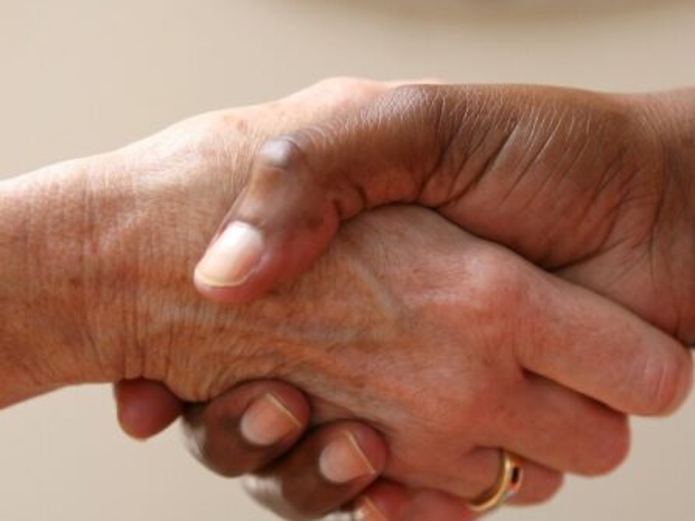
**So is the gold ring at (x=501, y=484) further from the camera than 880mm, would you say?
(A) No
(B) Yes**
(A) No

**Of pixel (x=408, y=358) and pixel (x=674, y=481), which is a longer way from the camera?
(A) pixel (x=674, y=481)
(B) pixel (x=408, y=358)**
(A) pixel (x=674, y=481)

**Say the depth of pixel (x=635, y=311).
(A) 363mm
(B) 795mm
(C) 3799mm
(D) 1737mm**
(A) 363mm

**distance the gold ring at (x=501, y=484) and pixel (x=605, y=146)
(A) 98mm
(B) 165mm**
(A) 98mm

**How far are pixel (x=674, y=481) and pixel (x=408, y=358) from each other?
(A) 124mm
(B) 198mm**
(B) 198mm

